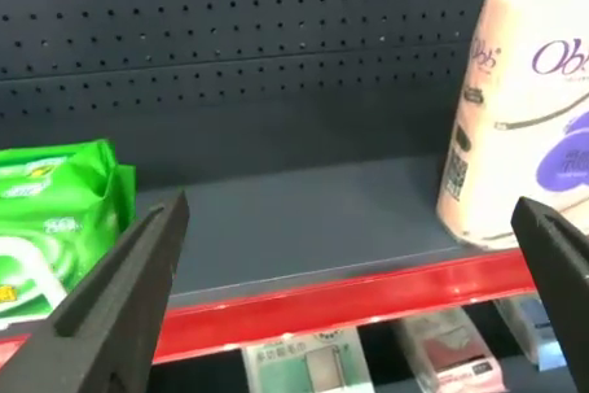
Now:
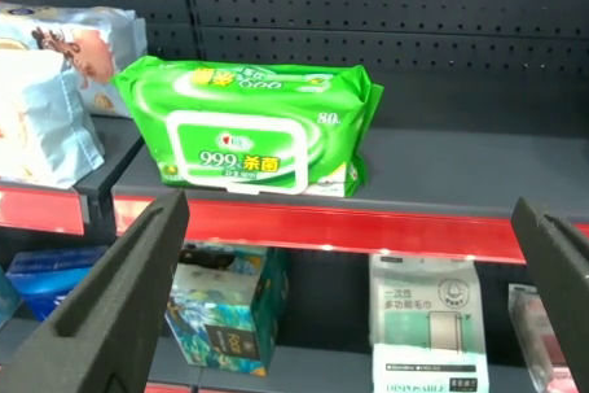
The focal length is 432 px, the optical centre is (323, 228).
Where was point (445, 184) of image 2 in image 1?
[261, 250]
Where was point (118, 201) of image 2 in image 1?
out of view
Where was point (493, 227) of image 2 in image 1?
[322, 293]
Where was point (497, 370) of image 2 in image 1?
[387, 390]
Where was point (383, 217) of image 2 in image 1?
[187, 315]
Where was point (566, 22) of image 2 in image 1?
[369, 31]
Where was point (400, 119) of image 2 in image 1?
[209, 169]
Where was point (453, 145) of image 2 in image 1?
[270, 193]
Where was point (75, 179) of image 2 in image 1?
out of view
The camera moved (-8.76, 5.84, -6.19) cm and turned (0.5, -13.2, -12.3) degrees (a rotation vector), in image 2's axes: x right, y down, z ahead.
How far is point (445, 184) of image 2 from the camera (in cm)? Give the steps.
In image 1: (261, 250)
Lens distortion: small
Corrected for the turn = (261, 250) rotated by (-0.5, 13.2, 12.3) degrees = (357, 251)
Shift in x = 357 − 445 = -88 px
Pixels from centre = 357 − 323 = 34 px
Depth = (focal length × move right − pixels from centre × move ahead) / shift = (432 × (-8.76) − 34 × (-6.19)) / (-88) = (-3784.32 − (-210.46)) / (-88) = -3573.86 / (-88) = 40.6 cm
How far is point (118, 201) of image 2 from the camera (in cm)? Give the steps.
In image 1: out of view, so can't triangulate
Estimated depth ≈ 39.4 cm
